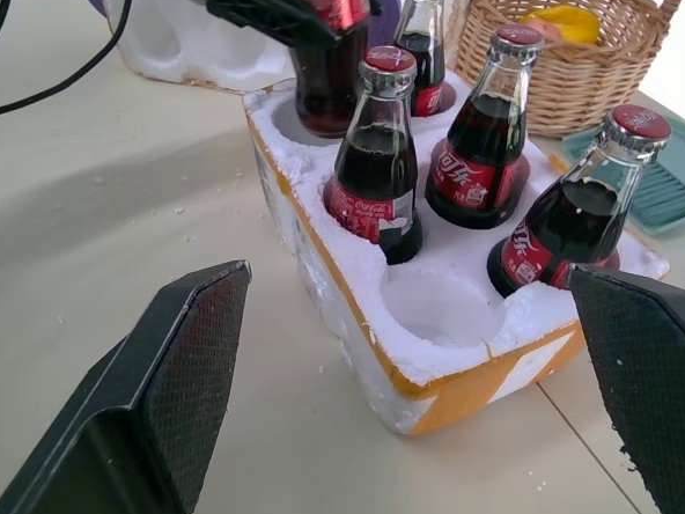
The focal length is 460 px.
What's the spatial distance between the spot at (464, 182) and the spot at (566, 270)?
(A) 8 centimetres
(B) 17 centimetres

(A)

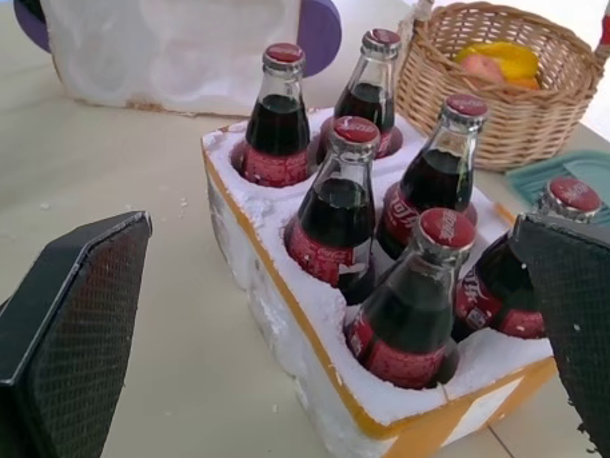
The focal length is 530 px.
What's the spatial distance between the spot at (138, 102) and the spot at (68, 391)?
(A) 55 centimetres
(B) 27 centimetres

(A)

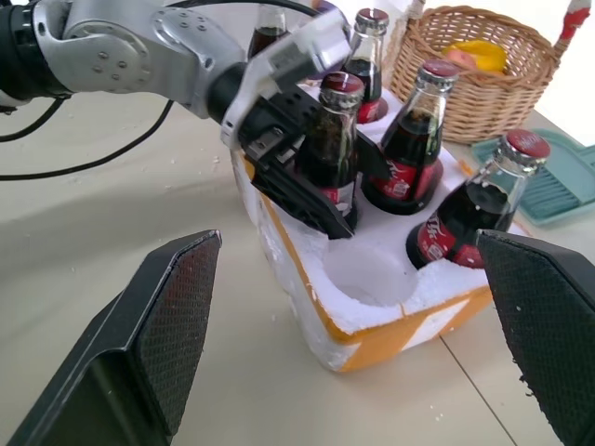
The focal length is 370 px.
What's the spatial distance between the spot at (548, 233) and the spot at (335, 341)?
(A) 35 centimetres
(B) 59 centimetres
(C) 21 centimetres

(A)

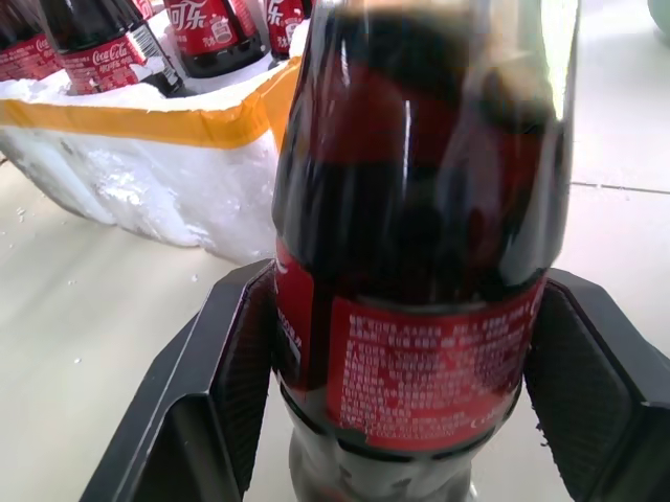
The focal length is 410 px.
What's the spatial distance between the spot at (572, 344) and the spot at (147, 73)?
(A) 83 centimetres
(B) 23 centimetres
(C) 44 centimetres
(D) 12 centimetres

(B)

